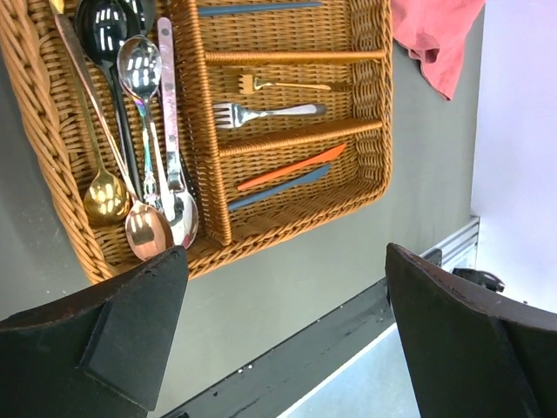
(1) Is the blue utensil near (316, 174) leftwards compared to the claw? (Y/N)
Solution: N
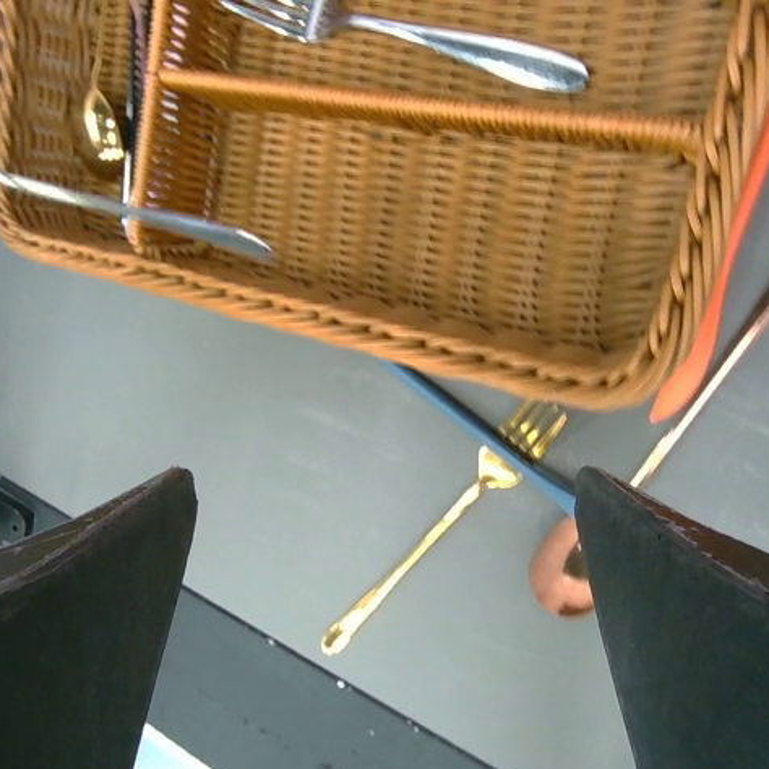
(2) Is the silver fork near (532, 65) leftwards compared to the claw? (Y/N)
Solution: N
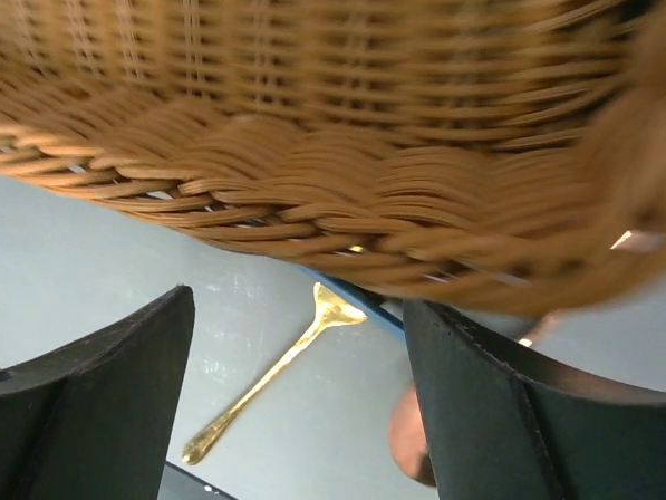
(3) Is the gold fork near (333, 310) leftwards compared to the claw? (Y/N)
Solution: N
